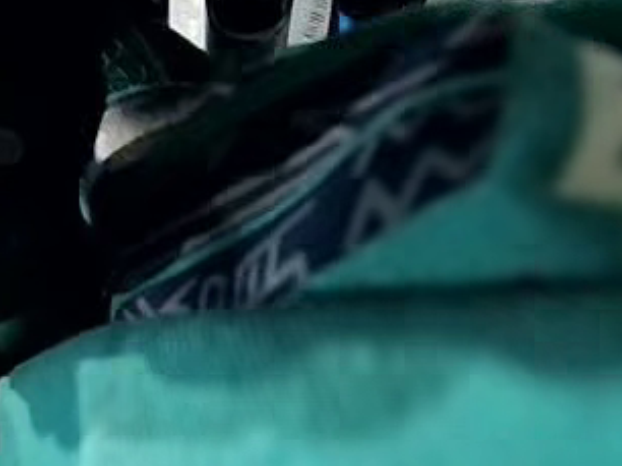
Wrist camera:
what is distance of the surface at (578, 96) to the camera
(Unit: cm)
7.6 centimetres from the camera.
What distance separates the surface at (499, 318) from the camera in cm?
6.9 centimetres.
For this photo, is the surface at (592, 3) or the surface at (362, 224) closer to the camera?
It's the surface at (362, 224).
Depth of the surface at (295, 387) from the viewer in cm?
It's 7.0 centimetres away.
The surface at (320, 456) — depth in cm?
The camera is 6.6 centimetres from the surface at (320, 456).
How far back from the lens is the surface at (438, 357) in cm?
Approximately 6.8 centimetres.
